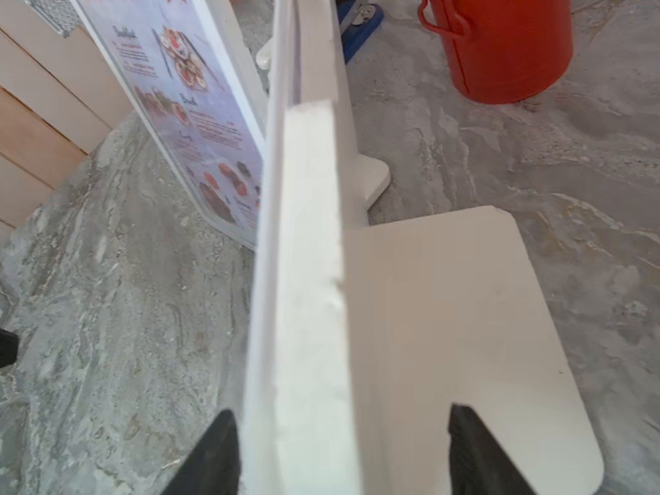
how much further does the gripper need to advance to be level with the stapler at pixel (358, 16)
That'd be 0.412 metres.

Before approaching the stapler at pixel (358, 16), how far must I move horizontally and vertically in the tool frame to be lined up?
It's 0.007 metres to the right and 0.038 metres up.

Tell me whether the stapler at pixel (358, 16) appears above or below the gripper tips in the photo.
The stapler at pixel (358, 16) appears above the gripper tips in the photo.

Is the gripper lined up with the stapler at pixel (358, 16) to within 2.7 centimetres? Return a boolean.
false

